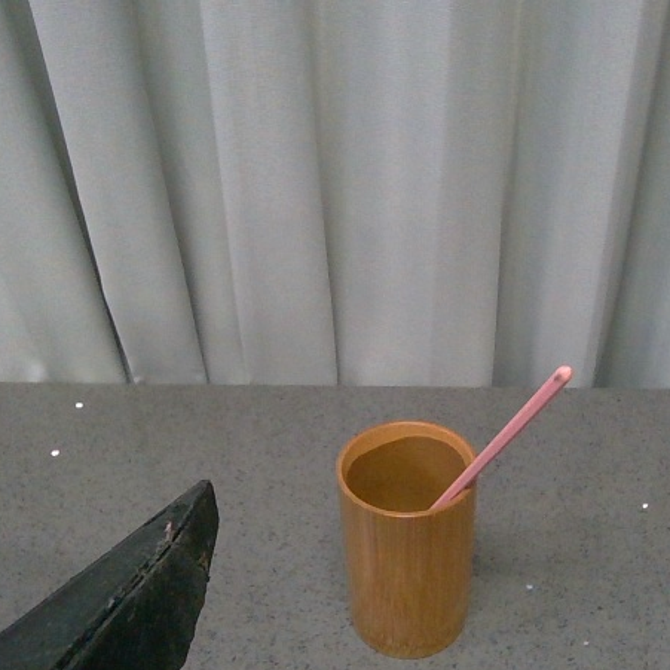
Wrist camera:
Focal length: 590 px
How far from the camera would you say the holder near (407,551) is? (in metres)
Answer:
approximately 0.325 m
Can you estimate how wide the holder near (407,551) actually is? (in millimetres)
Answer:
approximately 75 mm
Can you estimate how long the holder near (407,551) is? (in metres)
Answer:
approximately 0.148 m
